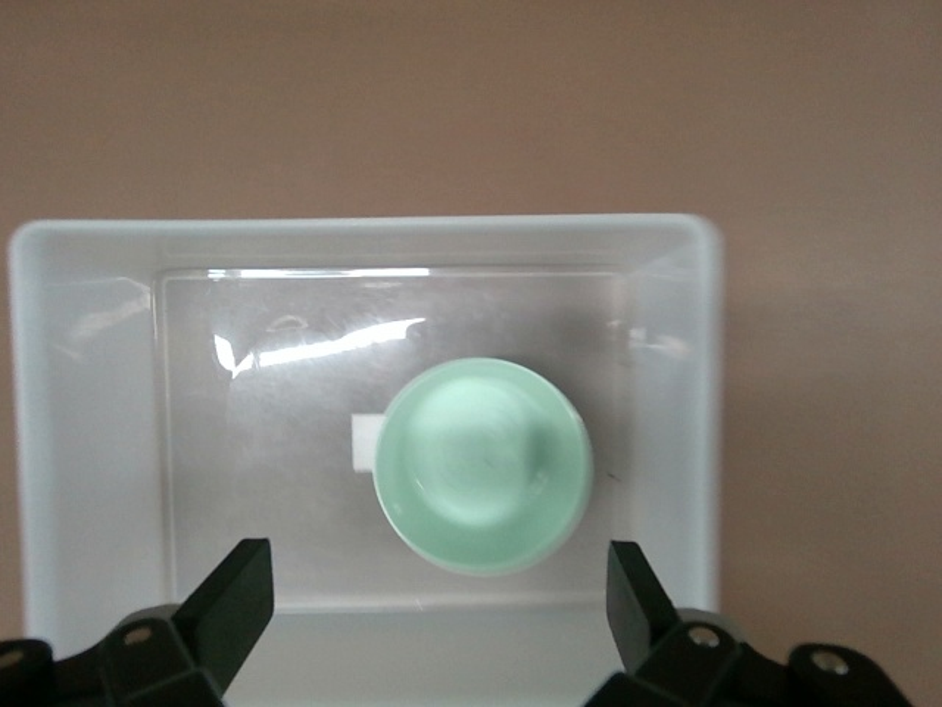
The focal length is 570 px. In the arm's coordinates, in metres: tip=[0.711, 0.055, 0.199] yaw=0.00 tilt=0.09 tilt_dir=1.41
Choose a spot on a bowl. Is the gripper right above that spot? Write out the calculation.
Bowl: at (483, 466)
Going straight down, the gripper lands at: (456, 457)
Offset right in the image ≈ 0.018 m
Offset up in the image ≈ -0.005 m
Image right, in the arm's axes = (cos(yaw), sin(yaw)) = (cos(0.00), sin(0.00)) = (1.000, 0.000)
Image up, in the arm's axes = (-sin(yaw), cos(yaw)) = (0.000, 1.000)
Move = offset right × image right + offset up × image up = 0.018 × (1.000, 0.000) + (-0.005) × (0.000, 1.000) = (0.018, -0.005) m
New position = tip + move = (0.711, 0.055) + (0.018, -0.005) = (0.729, 0.050) m
Distance to move = √(0.018² + (-0.005)²) = 0.019 m
Lined up (within 0.02 m)? 0.019 < 0.02, so yes
